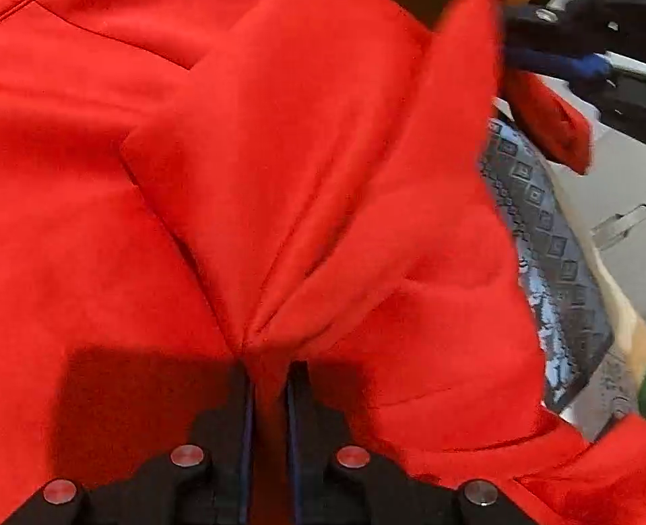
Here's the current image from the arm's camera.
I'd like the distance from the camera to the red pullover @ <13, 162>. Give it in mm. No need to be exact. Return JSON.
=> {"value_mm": 114}
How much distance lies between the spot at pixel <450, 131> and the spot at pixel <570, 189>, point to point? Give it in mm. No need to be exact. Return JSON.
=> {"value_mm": 831}
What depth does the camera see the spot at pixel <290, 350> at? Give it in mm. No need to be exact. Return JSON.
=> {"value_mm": 112}
